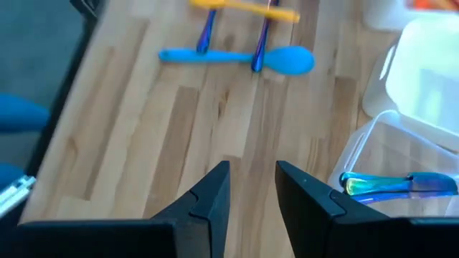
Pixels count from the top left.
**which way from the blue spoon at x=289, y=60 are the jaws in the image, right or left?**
Left.

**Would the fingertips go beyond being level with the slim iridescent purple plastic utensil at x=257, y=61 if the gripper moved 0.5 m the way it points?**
Yes.

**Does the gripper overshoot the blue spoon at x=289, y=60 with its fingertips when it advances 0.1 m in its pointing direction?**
No.

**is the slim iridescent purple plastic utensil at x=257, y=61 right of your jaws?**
Yes.

